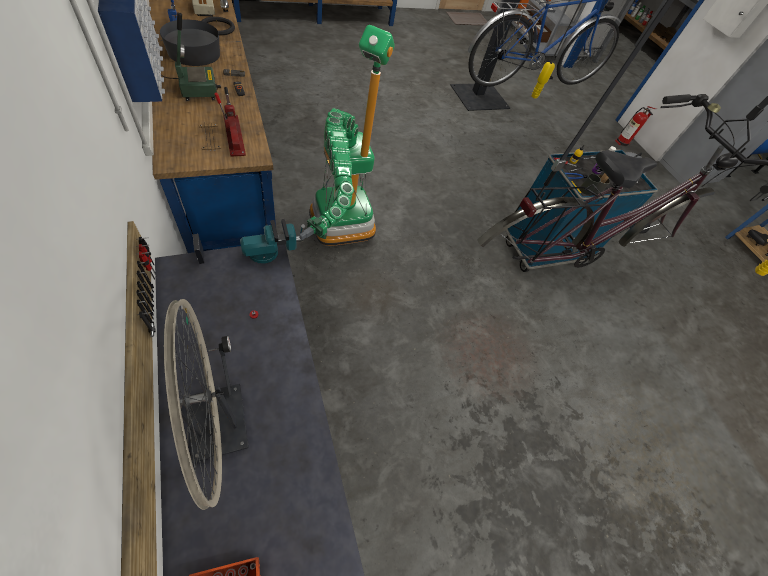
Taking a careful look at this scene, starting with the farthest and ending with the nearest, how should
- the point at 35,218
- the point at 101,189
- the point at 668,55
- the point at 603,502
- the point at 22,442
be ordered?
the point at 668,55 → the point at 603,502 → the point at 101,189 → the point at 35,218 → the point at 22,442

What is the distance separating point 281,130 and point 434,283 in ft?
7.37

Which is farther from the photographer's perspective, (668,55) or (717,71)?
(668,55)

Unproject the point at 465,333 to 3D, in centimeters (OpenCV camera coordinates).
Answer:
(61.6, 34.4, 301.3)

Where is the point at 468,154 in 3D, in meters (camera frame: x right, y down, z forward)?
(0.906, -1.431, 4.276)

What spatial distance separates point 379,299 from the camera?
306.0 cm

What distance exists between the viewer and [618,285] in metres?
3.55

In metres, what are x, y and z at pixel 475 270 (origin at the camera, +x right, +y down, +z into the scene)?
(0.775, -0.148, 3.378)

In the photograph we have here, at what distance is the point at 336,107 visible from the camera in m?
4.37

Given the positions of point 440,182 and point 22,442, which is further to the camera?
point 440,182

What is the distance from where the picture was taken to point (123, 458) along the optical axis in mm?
1135

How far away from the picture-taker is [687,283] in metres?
3.70

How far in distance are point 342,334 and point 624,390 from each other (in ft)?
6.97

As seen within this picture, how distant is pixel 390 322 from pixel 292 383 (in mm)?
1347

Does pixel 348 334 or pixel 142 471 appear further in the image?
pixel 348 334

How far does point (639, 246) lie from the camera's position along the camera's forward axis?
12.747ft

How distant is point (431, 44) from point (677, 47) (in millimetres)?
2920

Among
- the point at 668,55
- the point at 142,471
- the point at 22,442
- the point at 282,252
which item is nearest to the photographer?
the point at 22,442

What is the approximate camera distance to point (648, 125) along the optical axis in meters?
4.81

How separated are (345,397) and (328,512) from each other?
1.15 m

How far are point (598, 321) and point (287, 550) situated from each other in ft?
9.54

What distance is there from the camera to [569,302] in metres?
3.35

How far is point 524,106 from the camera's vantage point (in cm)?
502.5
